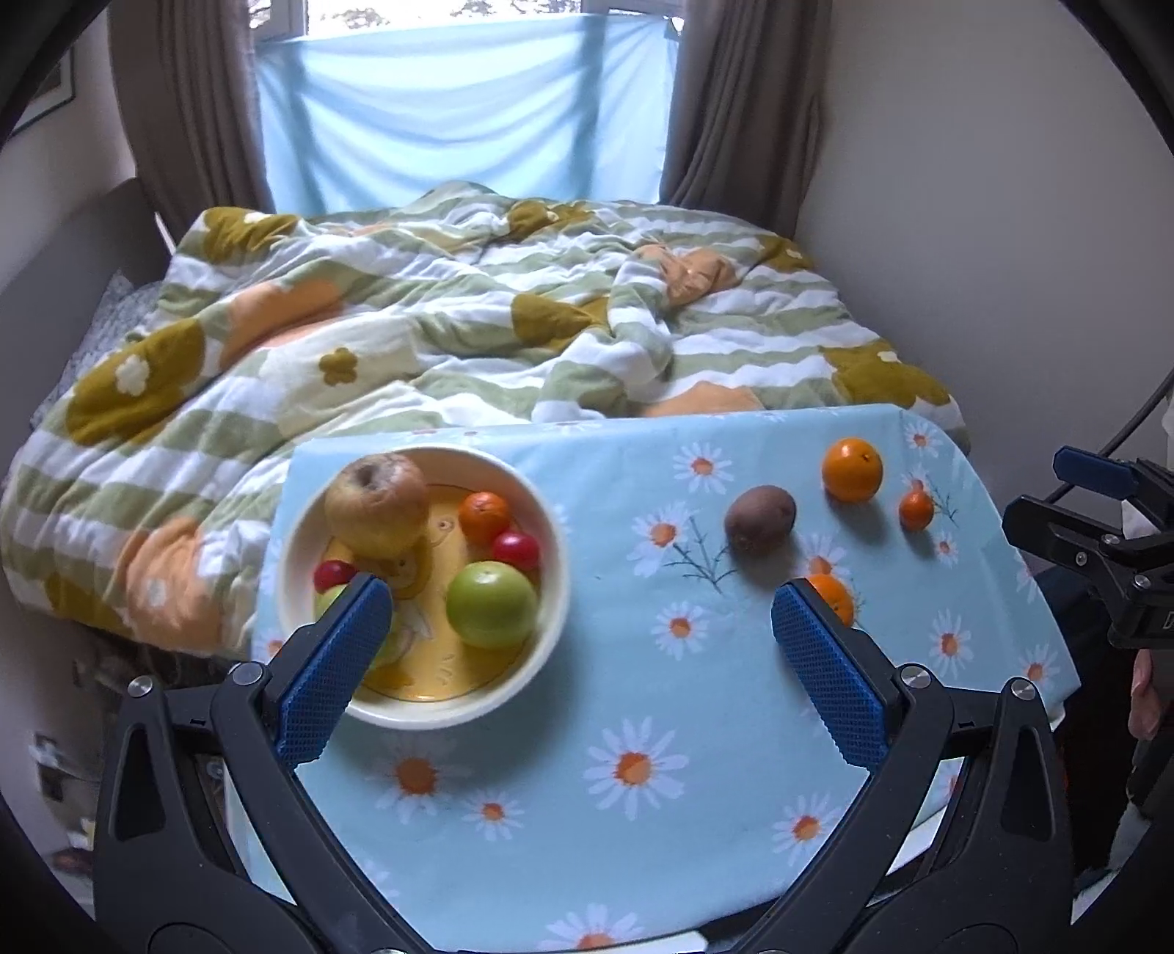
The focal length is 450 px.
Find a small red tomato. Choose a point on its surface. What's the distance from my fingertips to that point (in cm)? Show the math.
Where the fingertips would meet: at (583, 566), depth ≈ 13.1 cm
Small red tomato: at (515, 548), depth ≈ 27.9 cm
Forward = object depth - fingertip depth = 27.9 - 13.1 = 14.8 cm
Right of the fingertips ≈ -4.3 cm
Down from the fingertips ≈ 2.8 cm
Distance = sqrt(forward^2 + right^2 + down^2) = sqrt(14.8^2 + (-4.3)^2 + 2.8^2) = 15.7 cm
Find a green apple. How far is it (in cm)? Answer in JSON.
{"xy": [491, 604], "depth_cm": 23.5}
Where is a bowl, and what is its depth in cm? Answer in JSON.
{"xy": [446, 465], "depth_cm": 32.6}
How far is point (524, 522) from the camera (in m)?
0.313
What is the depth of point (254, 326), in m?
0.632
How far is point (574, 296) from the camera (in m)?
0.831
